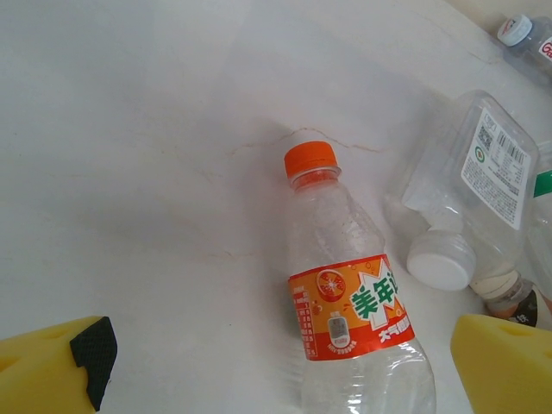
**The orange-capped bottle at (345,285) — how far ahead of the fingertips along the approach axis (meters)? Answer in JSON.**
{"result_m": 0.06}

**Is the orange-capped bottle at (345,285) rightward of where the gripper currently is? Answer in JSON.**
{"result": true}

